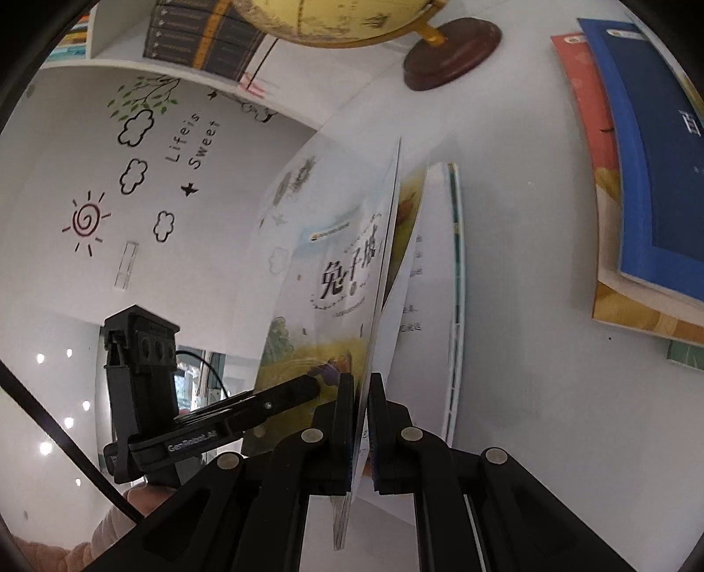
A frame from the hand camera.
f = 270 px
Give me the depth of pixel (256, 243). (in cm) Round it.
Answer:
59cm
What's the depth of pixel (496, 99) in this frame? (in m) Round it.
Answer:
0.14m
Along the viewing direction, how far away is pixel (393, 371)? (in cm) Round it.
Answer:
17cm
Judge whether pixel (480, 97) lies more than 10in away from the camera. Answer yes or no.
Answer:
no
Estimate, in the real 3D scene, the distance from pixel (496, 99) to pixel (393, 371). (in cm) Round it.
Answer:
22cm
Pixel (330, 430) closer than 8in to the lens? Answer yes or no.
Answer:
yes
